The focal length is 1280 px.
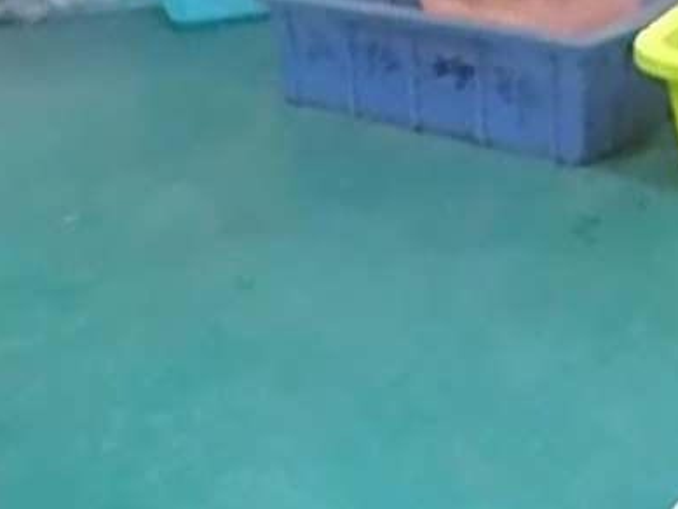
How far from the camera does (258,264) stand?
59.9 centimetres

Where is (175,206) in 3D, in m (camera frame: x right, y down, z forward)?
(-0.087, -0.026, 0.685)

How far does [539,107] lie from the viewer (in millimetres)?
678

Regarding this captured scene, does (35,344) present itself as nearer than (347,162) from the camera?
Yes

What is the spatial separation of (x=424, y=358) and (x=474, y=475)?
0.261 ft

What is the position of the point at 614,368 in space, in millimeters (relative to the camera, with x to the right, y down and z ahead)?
(104, 43, 483)

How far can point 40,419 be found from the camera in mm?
487

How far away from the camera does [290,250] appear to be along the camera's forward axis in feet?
2.00

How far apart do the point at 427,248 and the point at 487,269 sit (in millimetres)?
35

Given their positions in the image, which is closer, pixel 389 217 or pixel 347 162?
pixel 389 217

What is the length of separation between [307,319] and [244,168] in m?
0.21

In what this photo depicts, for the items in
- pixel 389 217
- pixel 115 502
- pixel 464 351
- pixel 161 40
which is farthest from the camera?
pixel 161 40

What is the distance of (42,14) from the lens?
1.03 meters

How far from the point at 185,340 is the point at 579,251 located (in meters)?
0.18

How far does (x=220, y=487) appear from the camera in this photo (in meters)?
0.44

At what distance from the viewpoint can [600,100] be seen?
0.67 meters

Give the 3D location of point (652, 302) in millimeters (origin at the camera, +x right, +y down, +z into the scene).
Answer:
(129, 20, 527)

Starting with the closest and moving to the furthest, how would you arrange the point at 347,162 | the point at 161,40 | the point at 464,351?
1. the point at 464,351
2. the point at 347,162
3. the point at 161,40

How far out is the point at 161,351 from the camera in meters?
0.53

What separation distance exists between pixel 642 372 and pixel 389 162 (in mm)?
262

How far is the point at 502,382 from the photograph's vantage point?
48.1cm

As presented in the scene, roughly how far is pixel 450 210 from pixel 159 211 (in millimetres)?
157

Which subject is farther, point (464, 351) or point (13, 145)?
point (13, 145)
